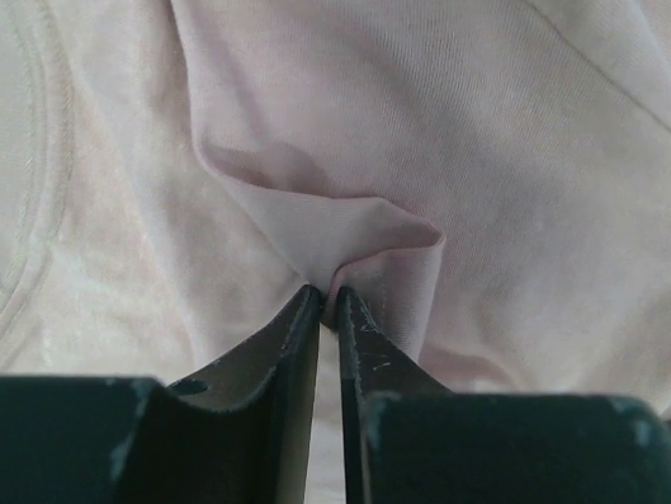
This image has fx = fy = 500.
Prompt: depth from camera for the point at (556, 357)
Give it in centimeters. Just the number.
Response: 17.5

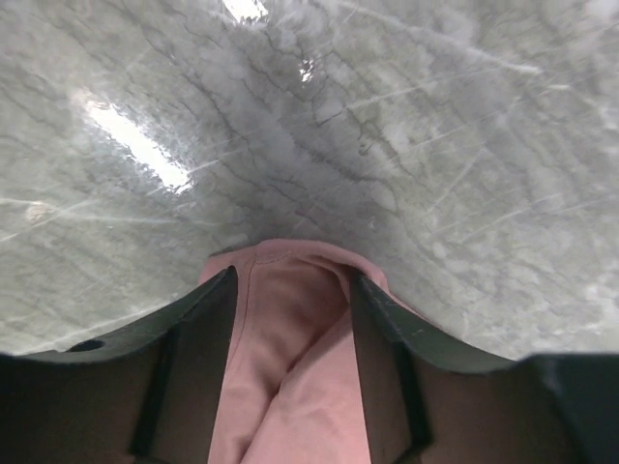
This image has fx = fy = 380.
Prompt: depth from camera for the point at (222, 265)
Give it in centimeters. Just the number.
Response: 16.3

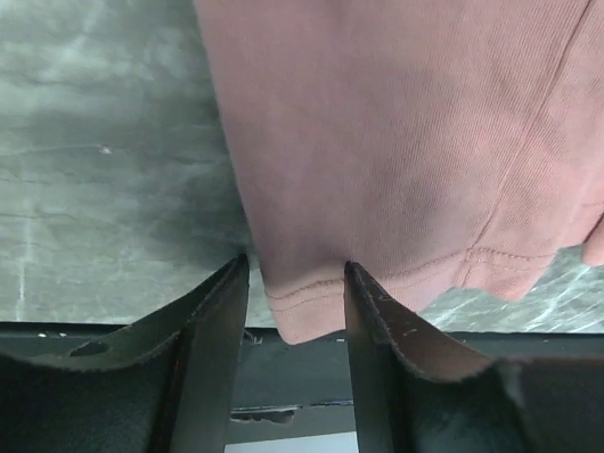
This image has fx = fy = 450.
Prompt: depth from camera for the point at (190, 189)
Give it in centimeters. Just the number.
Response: 12.5

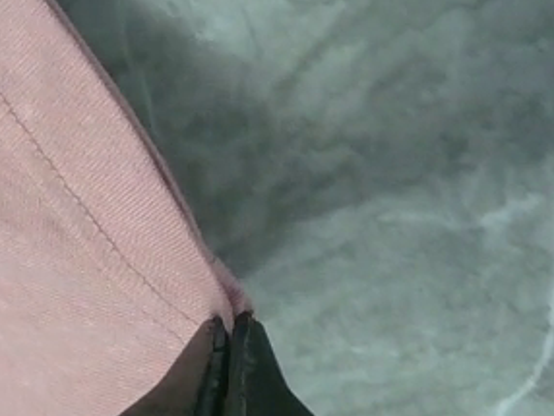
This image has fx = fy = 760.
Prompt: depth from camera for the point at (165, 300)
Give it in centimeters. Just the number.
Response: 17.8

